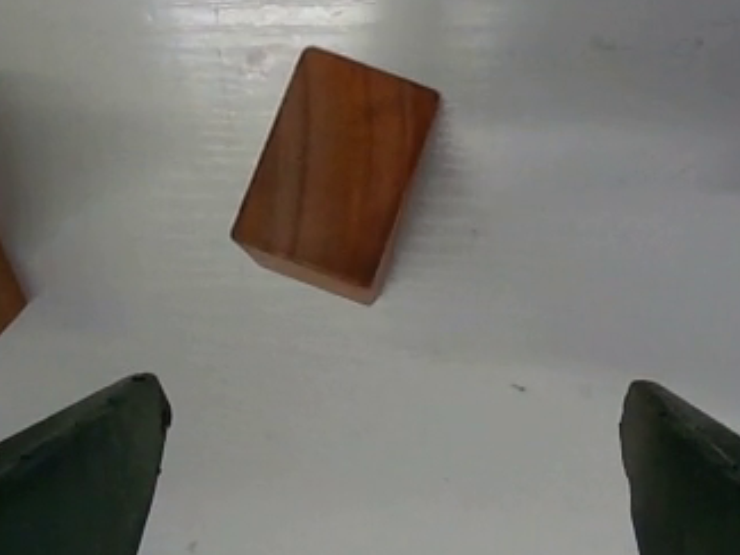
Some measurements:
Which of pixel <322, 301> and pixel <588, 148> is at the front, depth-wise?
Pixel <588, 148>.
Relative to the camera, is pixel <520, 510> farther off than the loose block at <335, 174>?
Yes.
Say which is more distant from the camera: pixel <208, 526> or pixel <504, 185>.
Pixel <208, 526>.
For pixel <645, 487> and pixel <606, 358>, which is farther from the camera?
Pixel <606, 358>.
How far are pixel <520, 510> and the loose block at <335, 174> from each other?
About 12.0 cm.
